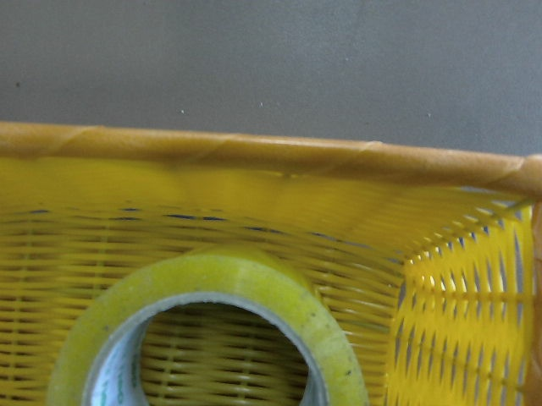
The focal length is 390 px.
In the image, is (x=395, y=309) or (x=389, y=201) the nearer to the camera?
(x=389, y=201)

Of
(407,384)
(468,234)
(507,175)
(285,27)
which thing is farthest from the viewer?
(285,27)

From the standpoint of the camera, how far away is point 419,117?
188mm

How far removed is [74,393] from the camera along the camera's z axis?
129 mm

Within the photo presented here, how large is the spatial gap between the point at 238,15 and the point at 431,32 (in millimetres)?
94

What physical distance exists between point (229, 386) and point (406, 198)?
115 millimetres

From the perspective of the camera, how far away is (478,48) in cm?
18.8

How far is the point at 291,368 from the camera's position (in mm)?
178

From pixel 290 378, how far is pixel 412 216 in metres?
0.092

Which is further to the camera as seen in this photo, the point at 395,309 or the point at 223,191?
the point at 395,309

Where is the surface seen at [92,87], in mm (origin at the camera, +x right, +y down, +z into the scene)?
(-88, -56, 193)

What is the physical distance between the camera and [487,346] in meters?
0.140

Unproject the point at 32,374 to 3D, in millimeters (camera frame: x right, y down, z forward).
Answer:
(-111, 80, 181)

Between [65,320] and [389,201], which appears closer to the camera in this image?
[389,201]

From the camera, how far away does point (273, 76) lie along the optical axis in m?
0.190

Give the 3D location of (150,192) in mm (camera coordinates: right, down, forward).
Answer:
(-48, -4, 153)

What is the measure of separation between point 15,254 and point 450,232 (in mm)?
191

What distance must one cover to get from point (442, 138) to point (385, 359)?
10.7 centimetres

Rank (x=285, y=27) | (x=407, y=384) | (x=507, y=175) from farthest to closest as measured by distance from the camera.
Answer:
(x=285, y=27) > (x=407, y=384) > (x=507, y=175)

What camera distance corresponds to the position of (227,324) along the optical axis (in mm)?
179

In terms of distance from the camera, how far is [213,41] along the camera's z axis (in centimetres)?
19.1

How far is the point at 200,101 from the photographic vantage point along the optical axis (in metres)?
0.191

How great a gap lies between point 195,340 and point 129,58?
139mm
